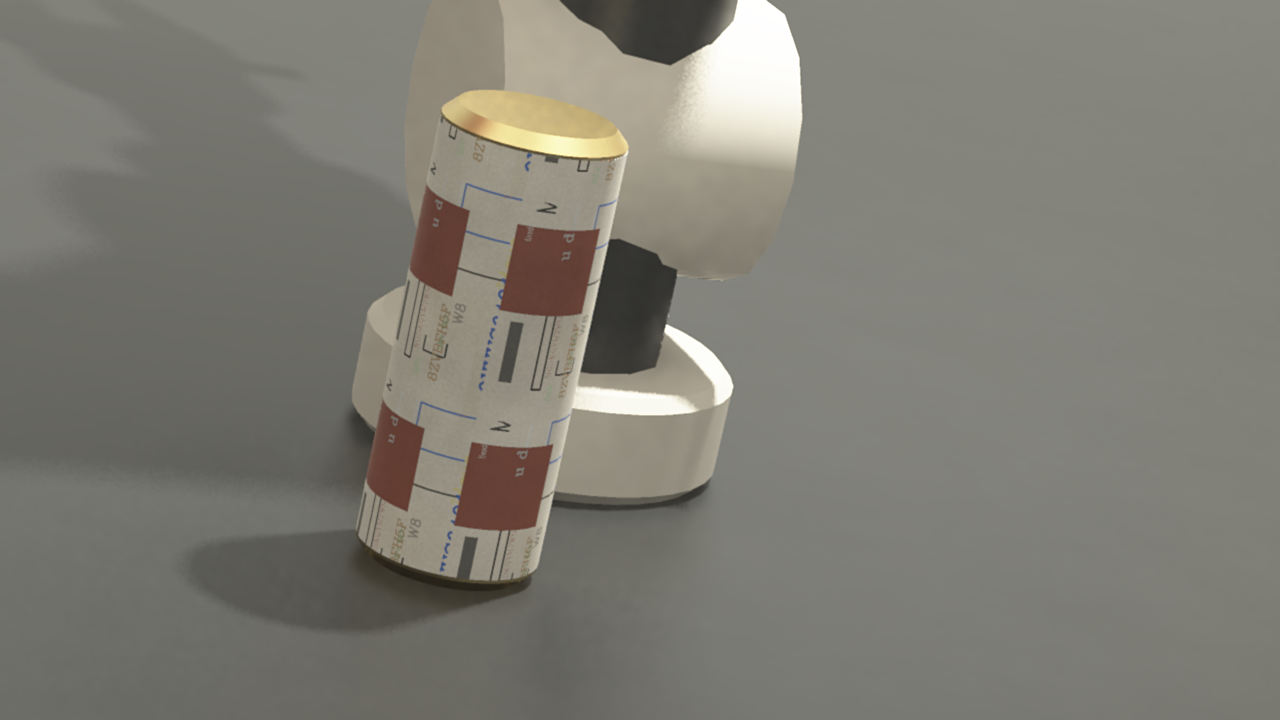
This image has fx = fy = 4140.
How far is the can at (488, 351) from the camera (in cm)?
116.2
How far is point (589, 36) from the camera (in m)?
1.237
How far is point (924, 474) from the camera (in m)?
1.365
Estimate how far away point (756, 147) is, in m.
1.253
